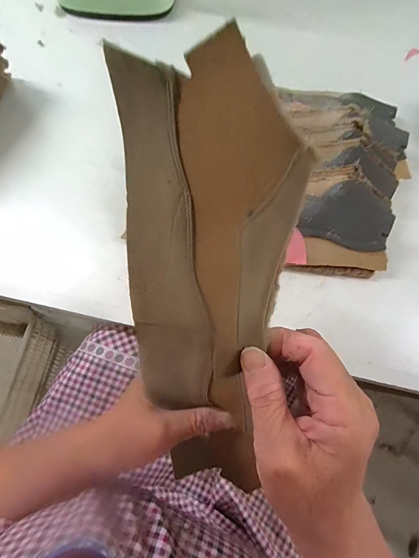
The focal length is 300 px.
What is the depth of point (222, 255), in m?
0.187
